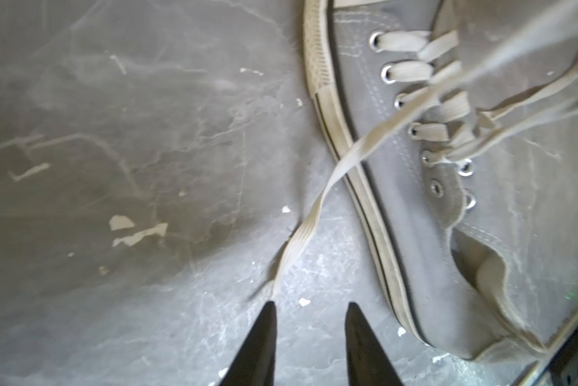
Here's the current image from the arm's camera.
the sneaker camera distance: 12.7 cm
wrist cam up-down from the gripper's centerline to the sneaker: up by 1.1 cm
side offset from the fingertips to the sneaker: right by 7.1 cm
